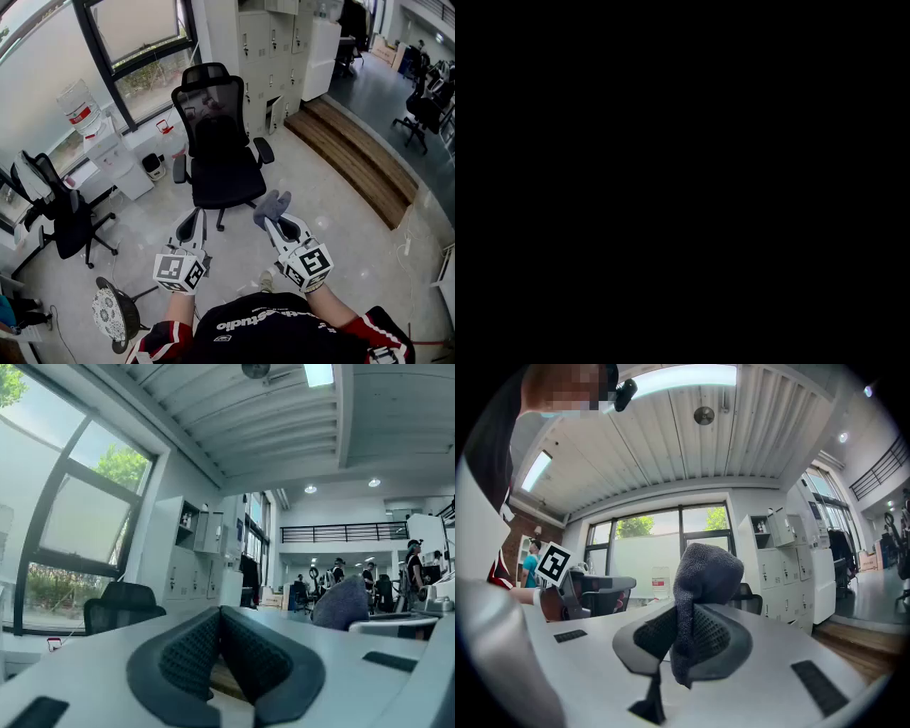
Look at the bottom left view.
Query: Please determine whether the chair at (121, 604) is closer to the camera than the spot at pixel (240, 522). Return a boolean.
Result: True
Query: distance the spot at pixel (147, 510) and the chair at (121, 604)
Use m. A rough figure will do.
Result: Roughly 1.1 metres.
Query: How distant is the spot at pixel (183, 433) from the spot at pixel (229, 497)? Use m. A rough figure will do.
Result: Roughly 1.7 metres.
